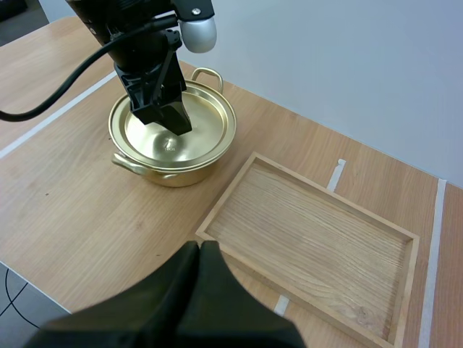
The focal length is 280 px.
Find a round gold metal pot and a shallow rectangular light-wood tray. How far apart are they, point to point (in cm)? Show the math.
Round gold metal pot: pixel (172, 161), depth: about 34.6 cm
Shallow rectangular light-wood tray: pixel (341, 261), depth: about 36.1 cm
Offset across the image: about 25.1 cm
Depth offset = 36.1 - 34.6 = 1.5 cm
Straight-line distance = sqrt(offset across the image^2 + depth offset^2) = sqrt(25.1^2 + 1.5^2) = 25.1 cm
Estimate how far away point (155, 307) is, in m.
0.060
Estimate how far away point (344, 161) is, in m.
0.467
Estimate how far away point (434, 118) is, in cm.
40.1
